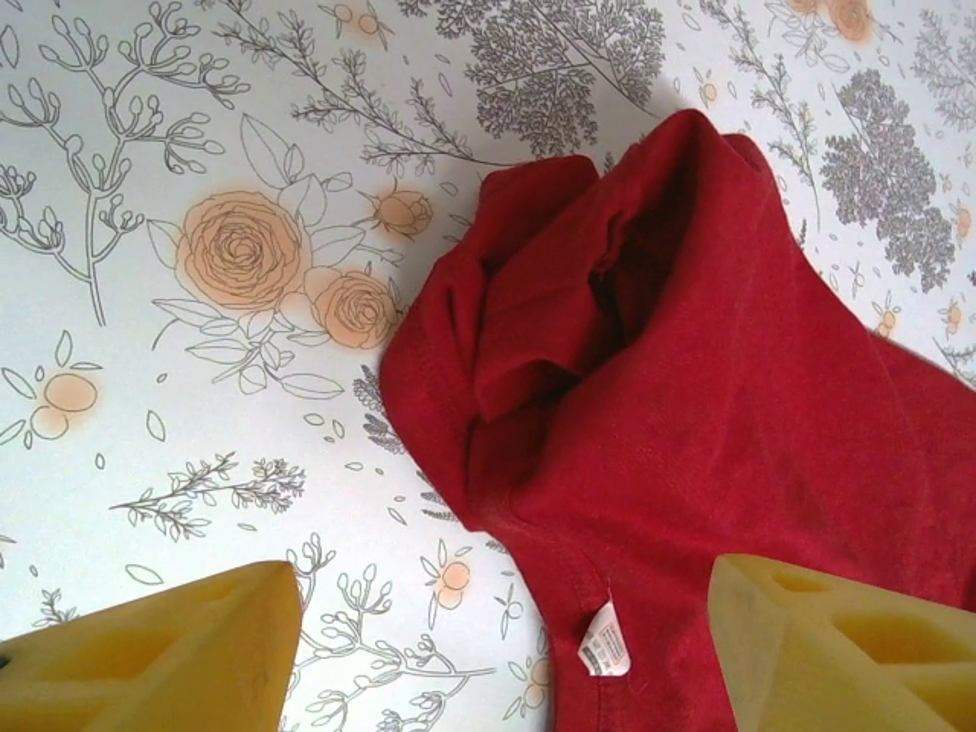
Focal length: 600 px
Aligning the TCP with the red cloth at x=629, y=382 requires a shift to the right.
The approach-axis offset between the TCP and the red cloth at x=629, y=382 is 83 mm.
